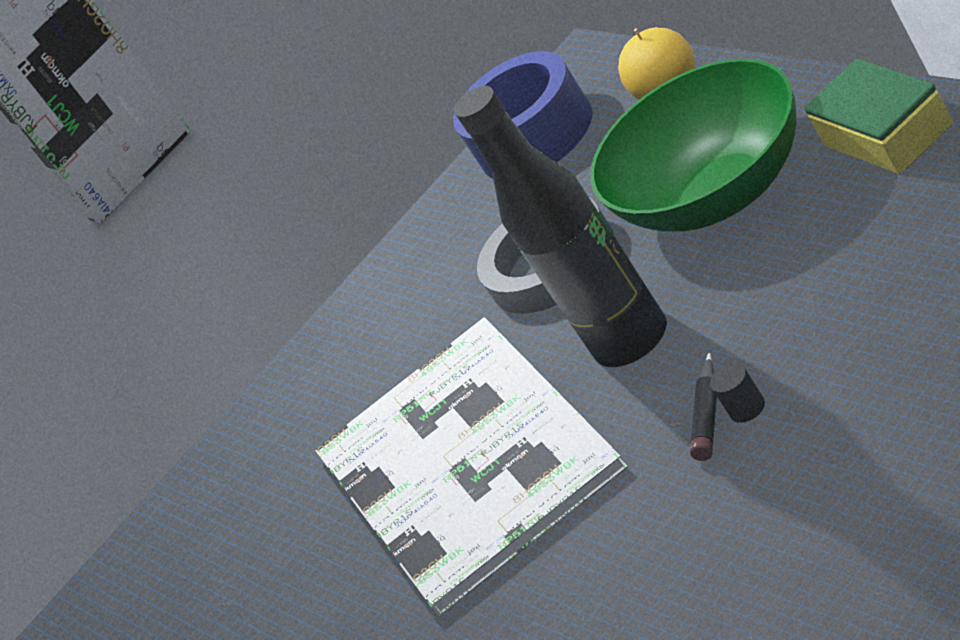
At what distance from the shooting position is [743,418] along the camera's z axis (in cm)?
157.5

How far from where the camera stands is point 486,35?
147.64 inches

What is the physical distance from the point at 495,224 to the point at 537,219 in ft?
0.974

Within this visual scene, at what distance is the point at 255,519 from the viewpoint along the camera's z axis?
5.845ft

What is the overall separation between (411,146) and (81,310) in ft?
1.990

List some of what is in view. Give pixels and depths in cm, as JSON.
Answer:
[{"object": "sponge", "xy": [879, 115], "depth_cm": 167.8}, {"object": "bottle", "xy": [564, 238], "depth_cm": 161.8}]

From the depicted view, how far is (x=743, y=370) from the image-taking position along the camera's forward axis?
1566 mm

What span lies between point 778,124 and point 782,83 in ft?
0.113

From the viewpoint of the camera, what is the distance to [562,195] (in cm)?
161.0

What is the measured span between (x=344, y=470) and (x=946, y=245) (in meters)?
0.468

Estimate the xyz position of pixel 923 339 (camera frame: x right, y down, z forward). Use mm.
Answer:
(289, 13, 1547)

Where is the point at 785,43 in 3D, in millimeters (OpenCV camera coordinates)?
(425, -384, 3301)

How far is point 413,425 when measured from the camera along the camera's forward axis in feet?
5.723

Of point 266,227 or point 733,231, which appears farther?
point 266,227

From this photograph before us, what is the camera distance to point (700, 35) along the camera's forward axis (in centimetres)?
342.8

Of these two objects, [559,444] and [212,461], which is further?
[212,461]

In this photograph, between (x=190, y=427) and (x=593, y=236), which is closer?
(x=593, y=236)

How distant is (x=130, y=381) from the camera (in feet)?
11.631
